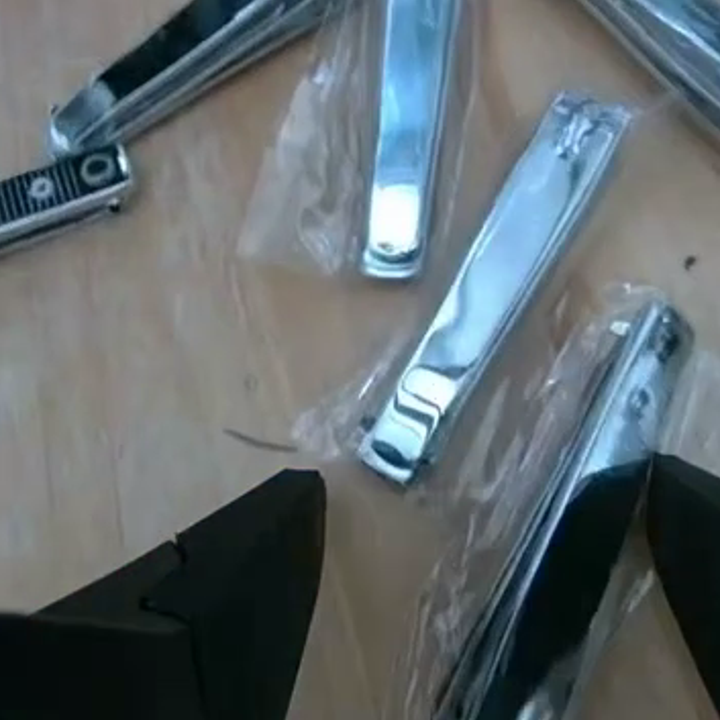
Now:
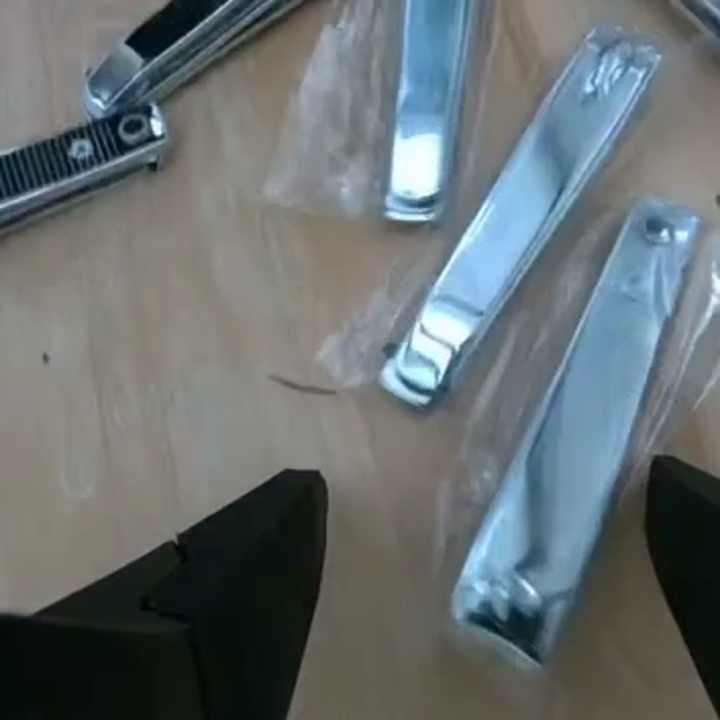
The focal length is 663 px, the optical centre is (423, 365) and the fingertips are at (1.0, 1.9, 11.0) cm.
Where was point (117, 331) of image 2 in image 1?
[72, 375]
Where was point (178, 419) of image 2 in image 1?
[128, 470]
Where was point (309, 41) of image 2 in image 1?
[285, 91]
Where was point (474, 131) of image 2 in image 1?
[452, 186]
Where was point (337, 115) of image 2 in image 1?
[314, 168]
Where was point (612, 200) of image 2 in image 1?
[588, 262]
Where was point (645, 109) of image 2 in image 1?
[616, 170]
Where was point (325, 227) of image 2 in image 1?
[293, 279]
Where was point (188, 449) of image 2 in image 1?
[135, 502]
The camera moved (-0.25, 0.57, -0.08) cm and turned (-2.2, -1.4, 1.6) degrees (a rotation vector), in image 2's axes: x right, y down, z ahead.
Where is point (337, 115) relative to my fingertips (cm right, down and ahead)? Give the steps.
In image 1: (314, 168)
Lens distortion: small
With the camera's turn undone = (314, 168) rotated by (2.2, 1.4, -1.6) degrees = (324, 144)
Parallax in y = 144 − 115 = 29 px
Pixels from centre = 144 − 365 = -221 px
Depth = (focal length × move down − pixels from centre × move ahead) ÷ parallax = (663 × 0.57 − (-221) × (-0.08)) ÷ 29 = (377.91 − 17.68) ÷ 29 = 360.23 ÷ 29 = 12.4 cm
Right of the camera = (x − centre x) × depth ÷ focal length = (337 − 423) × 12.4 ÷ 663 = -1.6 cm
Down from the camera = (y − centre y) × depth ÷ focal length = (115 − 365) × 12.4 ÷ 663 = -4.7 cm
Offset = (right, down, depth) − fingertips = (-1.6, -4.7, 12.4) − (1.0, 1.9, 11.0) = (-2.6, -6.6, 1.4) cm
Between the fingers? no
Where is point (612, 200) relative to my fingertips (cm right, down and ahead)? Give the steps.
In image 1: (588, 262)
Lens distortion: small
With the camera's turn undone = (588, 262) rotated by (2.2, 1.4, -1.6) degrees = (603, 230)
Parallax in y = 230 − 200 = 30 px
Pixels from centre = 230 − 365 = -135 px
Depth = (focal length × move down − pixels from centre × move ahead) ÷ parallax = (663 × 0.57 − (-135) × (-0.08)) ÷ 30 = (377.91 − 10.8) ÷ 30 = 367.11 ÷ 30 = 12.2 cm
Right of the camera = (x − centre x) × depth ÷ focal length = (612 − 423) × 12.2 ÷ 663 = 3.5 cm
Down from the camera = (y − centre y) × depth ÷ focal length = (200 − 365) × 12.2 ÷ 663 = -3.0 cm
Offset = (right, down, depth) − fingertips = (3.5, -3.0, 12.2) − (1.0, 1.9, 11.0) = (2.5, -4.9, 1.2) cm
Between the fingers? no
